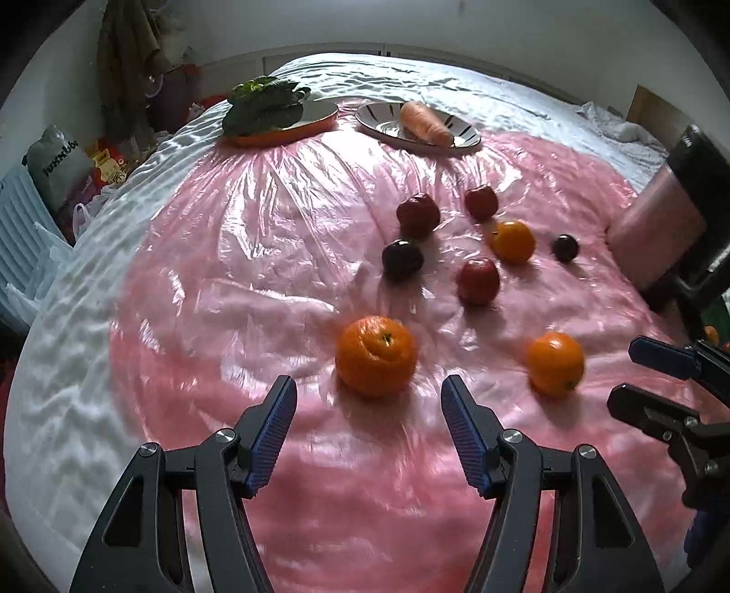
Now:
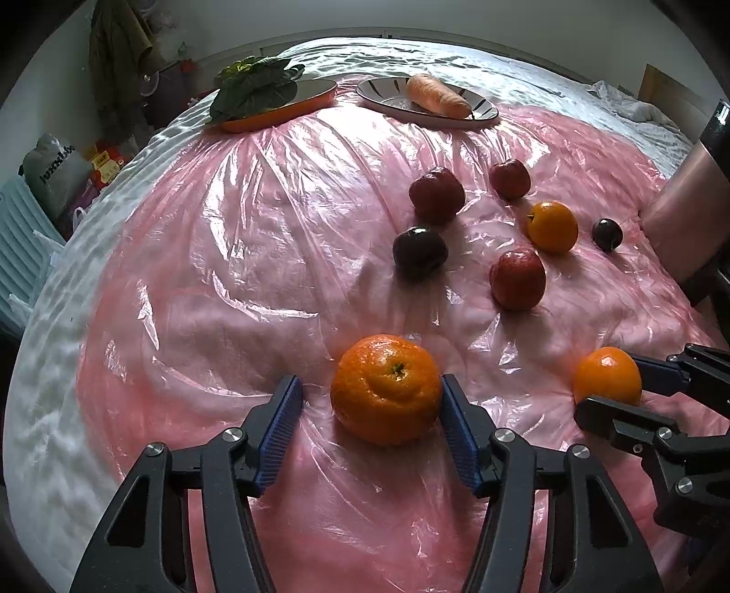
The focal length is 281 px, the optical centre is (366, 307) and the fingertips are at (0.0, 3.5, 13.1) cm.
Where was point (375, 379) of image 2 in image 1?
[370, 342]
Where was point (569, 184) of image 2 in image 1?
[535, 205]
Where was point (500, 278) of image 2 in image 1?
[464, 281]
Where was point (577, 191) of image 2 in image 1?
[542, 211]
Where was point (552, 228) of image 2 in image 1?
[512, 242]
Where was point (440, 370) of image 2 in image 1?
[416, 345]
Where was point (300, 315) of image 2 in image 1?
[309, 301]
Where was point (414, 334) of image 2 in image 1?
[396, 319]
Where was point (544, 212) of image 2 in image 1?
[505, 230]
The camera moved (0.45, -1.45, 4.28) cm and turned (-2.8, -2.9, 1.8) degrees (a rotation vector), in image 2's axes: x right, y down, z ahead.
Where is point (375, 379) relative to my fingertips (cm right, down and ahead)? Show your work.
Match in image 1: (370, 342)
Lens distortion: small
With the camera's turn undone = (370, 342) rotated by (2.8, 2.9, -1.8) degrees = (385, 328)
Parallax in y = 328 - 379 = -51 px
Pixels from centre = 328 - 307 = 21 px
Depth = (focal length · move down - pixels from centre · move ahead) / parallax = (281 · (-1.45) - 21 · 4.28) / (-51) = (-407.45 - 89.88) / (-51) = -497.33 / (-51) = 9.8 cm
Right of the camera = (x - centre x) · depth / focal length = (375 - 366) · 9.8 / 281 = 0.3 cm
Down from the camera = (y - centre y) · depth / focal length = (379 - 307) · 9.8 / 281 = 2.5 cm
From the fingertips = (right, down, depth) - fingertips = (0.3, 2.5, 9.8) - (0.0, 3.5, 13.1) = (0.3, -1.0, -3.3) cm
Between the fingers? maybe
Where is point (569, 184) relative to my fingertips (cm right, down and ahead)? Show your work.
Match in image 1: (535, 205)
Lens distortion: too large to triangulate
Depth by eye ≈ 19.3 cm
Right of the camera ≈ 19.0 cm
Down from the camera ≈ -11.5 cm
From the fingertips = (right, down, depth) - fingertips = (19.0, -11.5, 19.3) - (0.0, 3.5, 13.1) = (19.0, -15.0, 6.2) cm
Between the fingers? no
